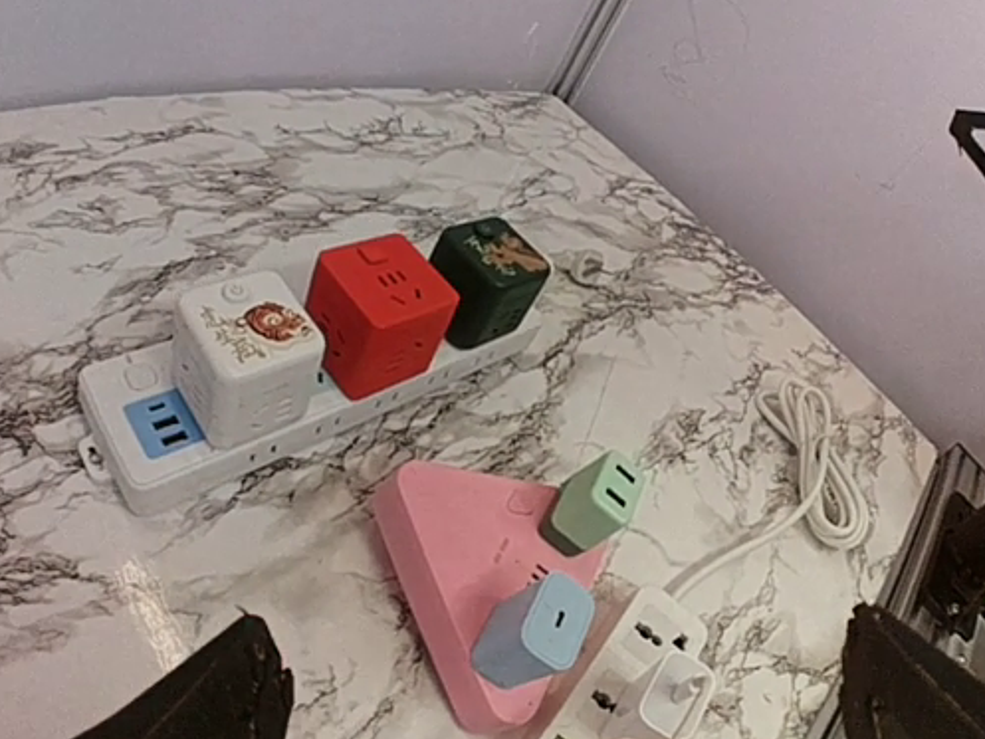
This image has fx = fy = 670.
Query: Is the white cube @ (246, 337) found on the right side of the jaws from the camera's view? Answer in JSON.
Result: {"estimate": false}
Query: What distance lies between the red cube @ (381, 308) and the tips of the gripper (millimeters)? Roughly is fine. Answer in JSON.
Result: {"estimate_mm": 249}
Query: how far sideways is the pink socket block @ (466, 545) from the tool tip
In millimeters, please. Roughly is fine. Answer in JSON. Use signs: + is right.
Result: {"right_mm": -43}
